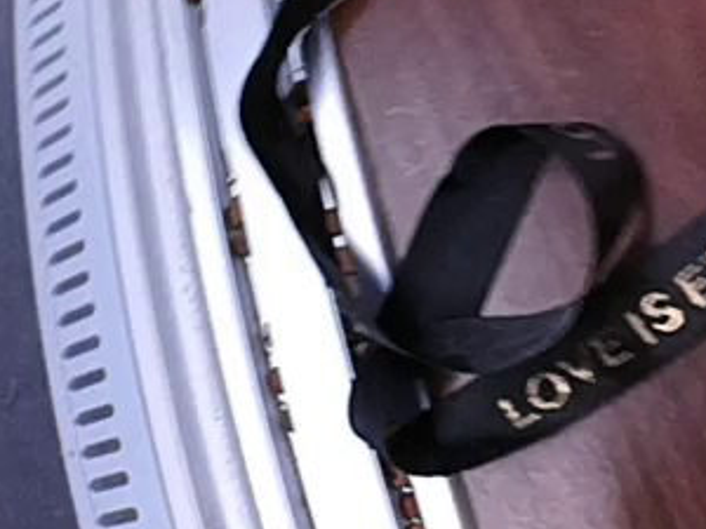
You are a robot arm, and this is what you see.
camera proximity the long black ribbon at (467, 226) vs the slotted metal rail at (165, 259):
long black ribbon
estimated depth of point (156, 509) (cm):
23
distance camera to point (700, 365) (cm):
18
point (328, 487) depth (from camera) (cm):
21
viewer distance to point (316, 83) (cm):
23
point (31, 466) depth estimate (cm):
26
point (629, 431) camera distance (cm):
18
